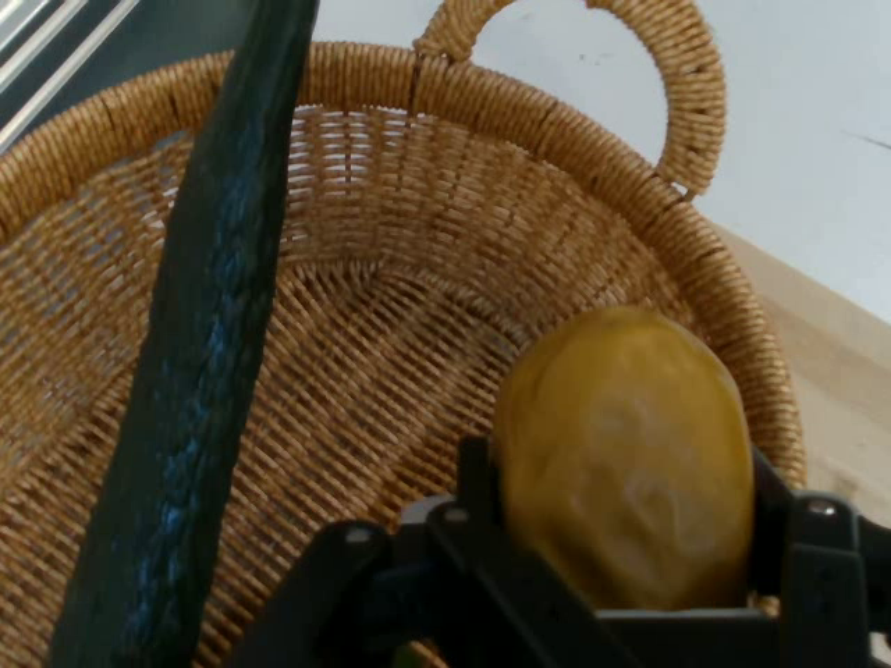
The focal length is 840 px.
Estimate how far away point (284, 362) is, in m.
0.317
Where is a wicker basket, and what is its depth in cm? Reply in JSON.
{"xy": [465, 215], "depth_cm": 32.7}
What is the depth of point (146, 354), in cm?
25.7
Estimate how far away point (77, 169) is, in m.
0.285
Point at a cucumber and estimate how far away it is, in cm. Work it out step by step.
Position in the image: (141, 581)
Opposite edges: (149, 323), (261, 355)
Size in the image = sqrt((261 - 149)^2 + (355 - 323)^2) = 116 px
Actual size ≈ 3.5 cm
Depth = focal length * actual size / size in the image = 840 * 3.5 / 116 = 25.3 cm
